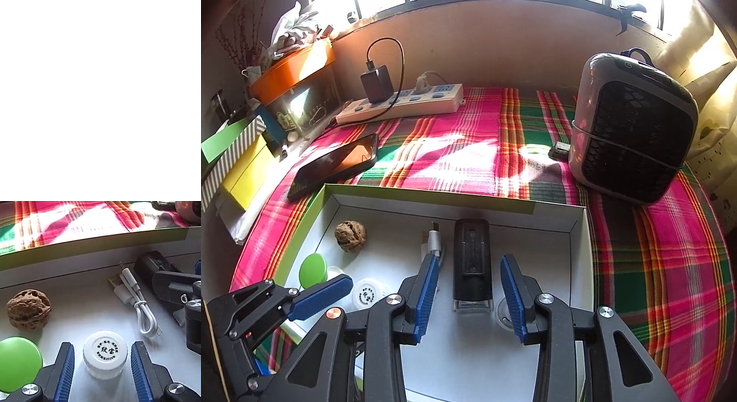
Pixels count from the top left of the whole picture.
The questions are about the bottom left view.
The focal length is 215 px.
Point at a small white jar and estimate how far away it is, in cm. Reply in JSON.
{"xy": [105, 358], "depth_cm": 12.0}
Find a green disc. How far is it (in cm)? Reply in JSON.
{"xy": [14, 364], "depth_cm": 10.1}
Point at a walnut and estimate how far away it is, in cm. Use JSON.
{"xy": [29, 309], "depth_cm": 13.1}
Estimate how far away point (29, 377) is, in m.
0.098
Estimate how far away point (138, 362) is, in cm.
10.0
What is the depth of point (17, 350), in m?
0.106
